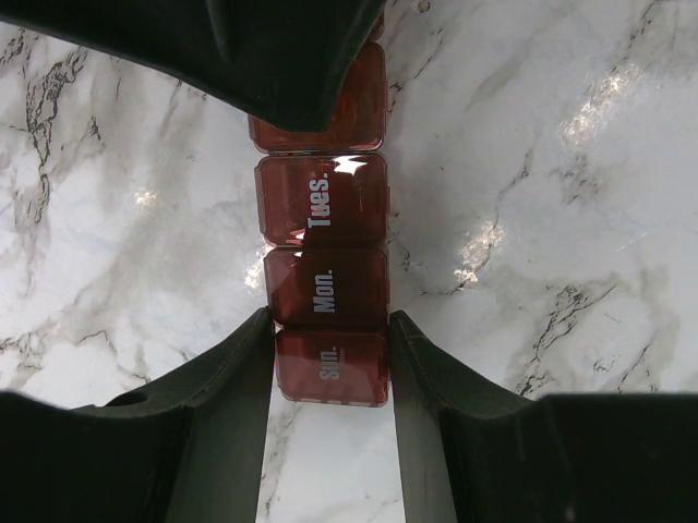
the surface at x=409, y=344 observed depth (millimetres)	109
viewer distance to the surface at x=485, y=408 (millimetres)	68
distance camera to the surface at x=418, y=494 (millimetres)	90
